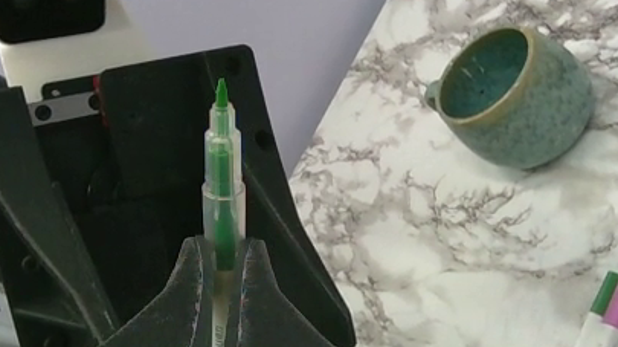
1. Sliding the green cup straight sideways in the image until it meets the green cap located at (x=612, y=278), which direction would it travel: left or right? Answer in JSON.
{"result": "right"}
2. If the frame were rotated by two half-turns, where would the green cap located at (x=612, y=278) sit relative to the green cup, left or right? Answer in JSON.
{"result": "right"}
